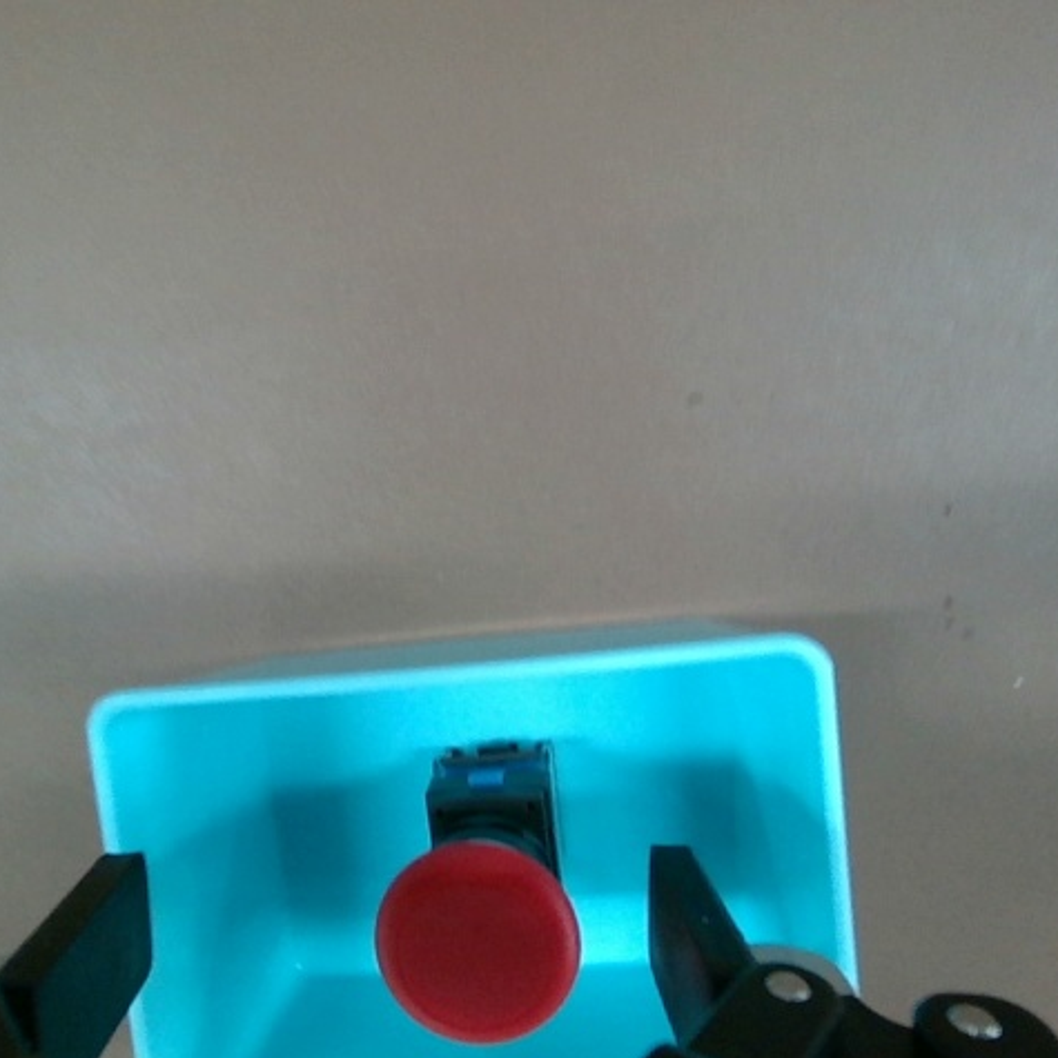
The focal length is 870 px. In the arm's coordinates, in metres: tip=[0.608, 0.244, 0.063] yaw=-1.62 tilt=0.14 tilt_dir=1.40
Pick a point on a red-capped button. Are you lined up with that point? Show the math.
Red-capped button: pixel (482, 934)
Where the gripper would land: (402, 870)
Error right in the picture ≈ 0.015 m
Error up in the picture ≈ -0.009 m
Picture right, in the arm's axes = (cos(yaw), sin(yaw)) = (cos(-1.62), sin(-1.62)) = (-0.049, -0.999)
Picture up, in the arm's axes = (-sin(yaw), cos(yaw)) = (0.999, -0.049)
Move = error right × picture right + error up × picture up = 0.015 × (-0.049, -0.999) + (-0.009) × (0.999, -0.049) = (-0.010, -0.015) m
Target = tip + move = (0.608, 0.244) + (-0.010, -0.015) = (0.598, 0.229) m
Length of the move = √((-0.010)² + (-0.015)²) = 0.018 m
Lined up (within 0.02 m)? 0.018 < 0.02, so yes
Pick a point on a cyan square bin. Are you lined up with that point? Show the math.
Cyan square bin: pixel (807, 736)
Where the gripper would land: (402, 870)
Error right in the picture ≈ 0.077 m
Error up in the picture ≈ 0.024 m
Picture right, in the arm's axes = (cos(yaw), sin(yaw)) = (cos(-1.62), sin(-1.62)) = (-0.049, -0.999)
Picture up, in the arm's axes = (-sin(yaw), cos(yaw)) = (0.999, -0.049)
Move = error right × picture right + error up × picture up = 0.077 × (-0.049, -0.999) + 0.024 × (0.999, -0.049) = (0.020, -0.078) m
Target = tip + move = (0.608, 0.244) + (0.020, -0.078) = (0.628, 0.166) m
Length of the move = √(0.020² + (-0.078)²) = 0.081 m
Lined up (within 0.02 m)? 0.081 ≥ 0.02, so no
